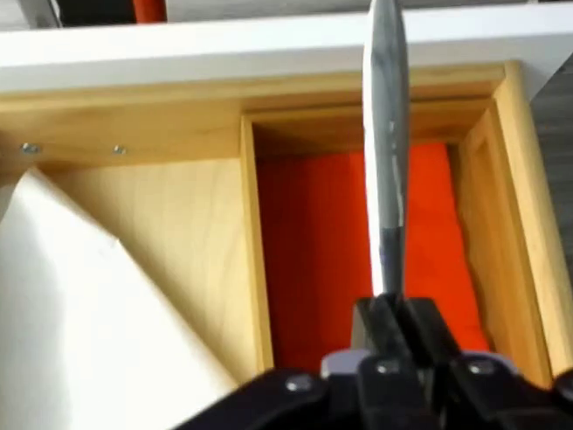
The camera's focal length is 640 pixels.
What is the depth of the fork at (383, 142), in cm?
15.6
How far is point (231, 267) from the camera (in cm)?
41.2
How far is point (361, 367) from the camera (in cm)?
12.9
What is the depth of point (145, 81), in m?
0.351
